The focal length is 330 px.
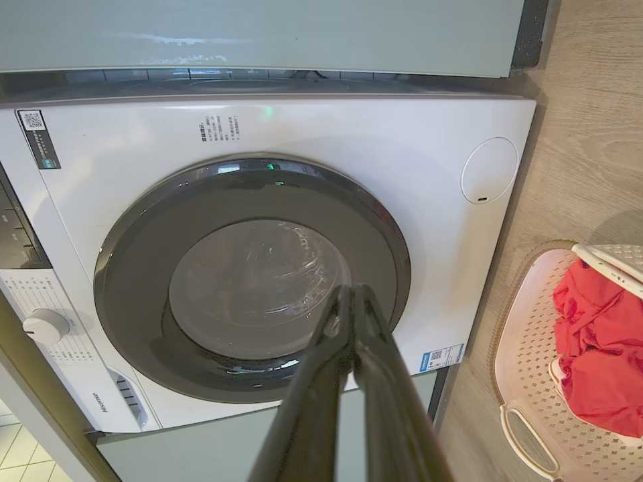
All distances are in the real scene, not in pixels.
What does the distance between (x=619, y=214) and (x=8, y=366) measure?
0.907 m

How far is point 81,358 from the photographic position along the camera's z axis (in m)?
0.558

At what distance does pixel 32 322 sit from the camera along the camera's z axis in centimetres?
49.7

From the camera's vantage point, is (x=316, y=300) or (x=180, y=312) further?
(x=316, y=300)

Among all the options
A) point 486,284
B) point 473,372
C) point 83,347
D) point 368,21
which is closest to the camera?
point 368,21

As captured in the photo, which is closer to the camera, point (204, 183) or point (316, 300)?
point (204, 183)

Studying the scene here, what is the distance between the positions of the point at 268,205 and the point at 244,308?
23.5cm

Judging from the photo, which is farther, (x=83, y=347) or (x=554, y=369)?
(x=83, y=347)

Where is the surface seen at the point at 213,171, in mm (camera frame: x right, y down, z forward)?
(-132, -85, 415)

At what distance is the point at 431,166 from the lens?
0.507 m

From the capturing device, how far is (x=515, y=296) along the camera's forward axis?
0.435m

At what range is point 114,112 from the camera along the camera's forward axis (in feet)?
1.328

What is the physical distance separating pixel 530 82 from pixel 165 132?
0.572 metres

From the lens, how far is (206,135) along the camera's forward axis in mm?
429

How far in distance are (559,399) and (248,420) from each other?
59.2 cm

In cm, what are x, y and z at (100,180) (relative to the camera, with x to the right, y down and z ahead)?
(-28.0, -7.7, 43.5)

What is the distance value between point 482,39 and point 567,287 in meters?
0.361

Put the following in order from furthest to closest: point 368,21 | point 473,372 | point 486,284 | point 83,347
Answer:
point 473,372, point 486,284, point 83,347, point 368,21

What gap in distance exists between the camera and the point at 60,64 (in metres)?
0.381

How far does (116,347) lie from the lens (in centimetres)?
52.9

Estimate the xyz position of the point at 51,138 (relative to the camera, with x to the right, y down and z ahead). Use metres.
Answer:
(-0.320, -0.121, 0.406)

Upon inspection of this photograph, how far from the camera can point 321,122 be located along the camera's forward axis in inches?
17.58

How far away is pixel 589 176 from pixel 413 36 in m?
0.325
